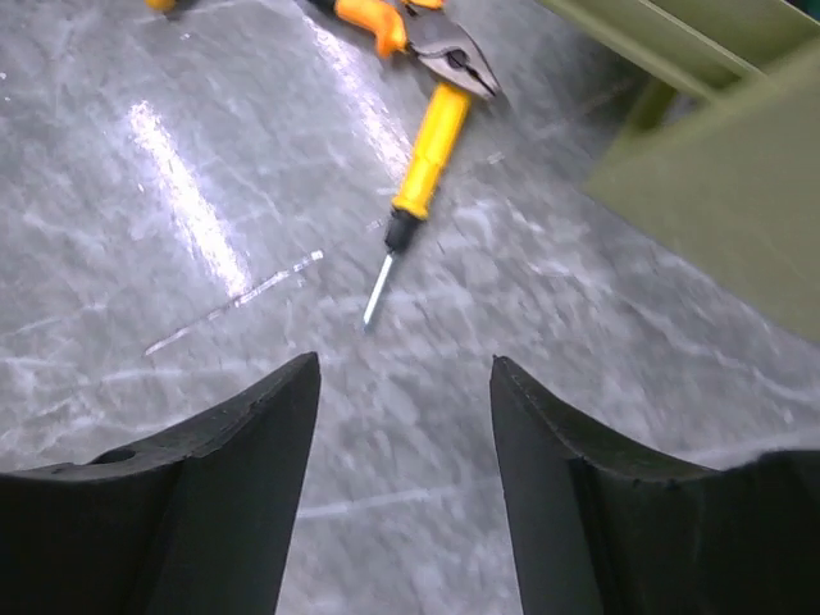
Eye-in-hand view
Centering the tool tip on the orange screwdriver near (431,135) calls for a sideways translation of 0.9 centimetres to the right.
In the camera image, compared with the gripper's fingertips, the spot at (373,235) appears higher.
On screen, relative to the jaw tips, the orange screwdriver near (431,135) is higher.
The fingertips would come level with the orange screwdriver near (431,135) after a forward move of 13.2 centimetres.
